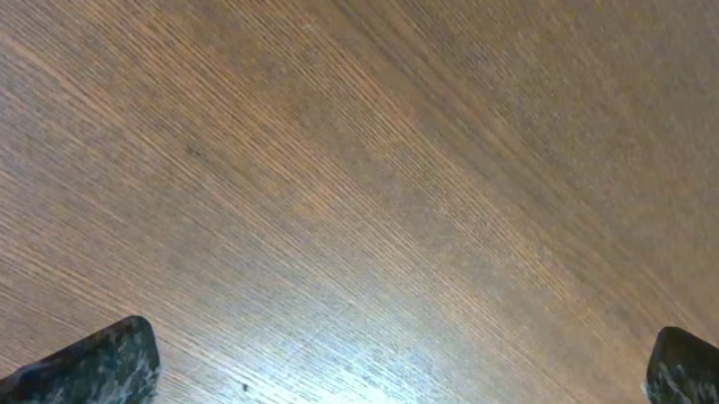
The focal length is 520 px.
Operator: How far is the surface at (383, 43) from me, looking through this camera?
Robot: about 251 mm
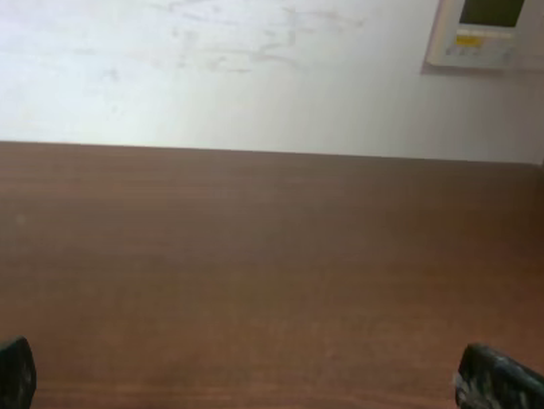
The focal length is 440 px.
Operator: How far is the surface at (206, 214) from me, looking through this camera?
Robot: about 469 mm
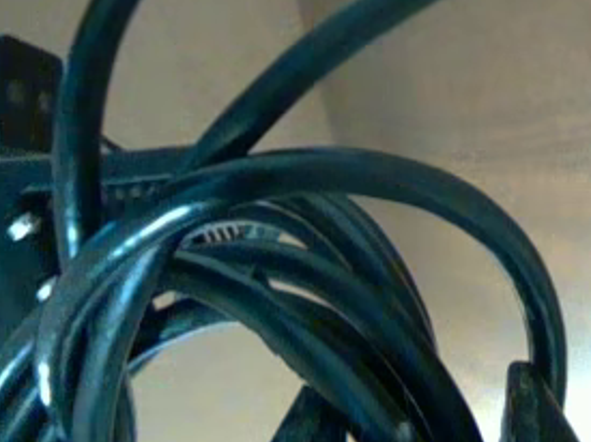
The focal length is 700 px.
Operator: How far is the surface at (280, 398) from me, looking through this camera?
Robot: about 934 mm
